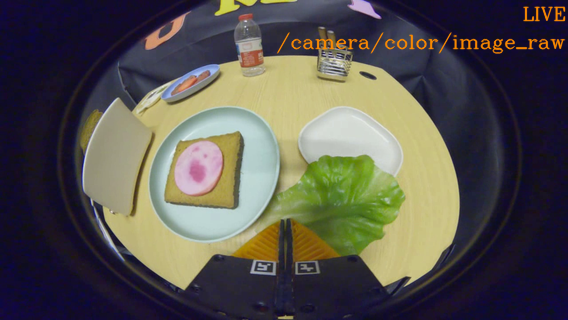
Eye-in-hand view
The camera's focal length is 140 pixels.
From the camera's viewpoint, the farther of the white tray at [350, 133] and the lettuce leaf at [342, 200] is the white tray.
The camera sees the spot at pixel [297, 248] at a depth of eighty-six millimetres.
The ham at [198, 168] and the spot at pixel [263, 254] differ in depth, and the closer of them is the spot at pixel [263, 254].
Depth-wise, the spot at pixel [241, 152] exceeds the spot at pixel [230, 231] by forty-five millimetres.
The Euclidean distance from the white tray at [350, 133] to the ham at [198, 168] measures two hundred sixteen millimetres.
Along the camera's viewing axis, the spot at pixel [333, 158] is one hundred sixty-one millimetres out.
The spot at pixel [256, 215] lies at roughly one hundred twenty-five millimetres from the camera.
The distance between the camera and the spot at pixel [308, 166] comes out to one hundred sixty-five millimetres.
